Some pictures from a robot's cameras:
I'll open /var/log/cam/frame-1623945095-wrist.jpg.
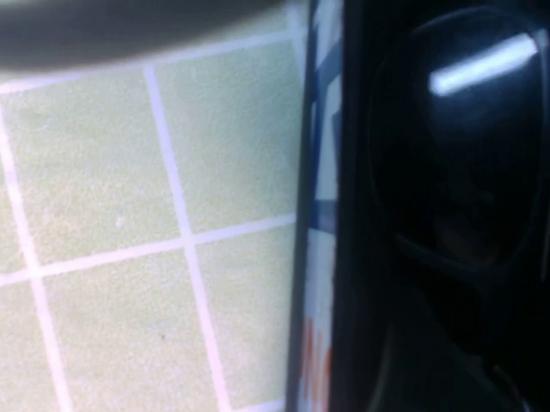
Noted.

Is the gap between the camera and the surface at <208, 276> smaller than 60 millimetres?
no

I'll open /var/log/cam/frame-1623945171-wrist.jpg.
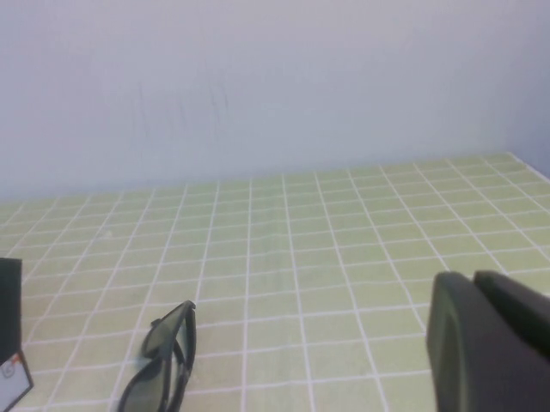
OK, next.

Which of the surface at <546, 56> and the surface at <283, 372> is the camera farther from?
surface at <546, 56>

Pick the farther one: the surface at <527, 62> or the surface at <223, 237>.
surface at <527, 62>

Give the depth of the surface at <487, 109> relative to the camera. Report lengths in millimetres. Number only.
744

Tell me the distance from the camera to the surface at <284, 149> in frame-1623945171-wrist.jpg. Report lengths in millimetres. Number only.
762

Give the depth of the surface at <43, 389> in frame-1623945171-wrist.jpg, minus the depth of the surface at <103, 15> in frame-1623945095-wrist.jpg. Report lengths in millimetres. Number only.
267

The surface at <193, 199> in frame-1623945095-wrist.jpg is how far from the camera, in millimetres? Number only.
139

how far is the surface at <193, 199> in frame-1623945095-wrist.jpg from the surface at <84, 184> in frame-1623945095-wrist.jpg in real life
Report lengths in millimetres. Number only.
28

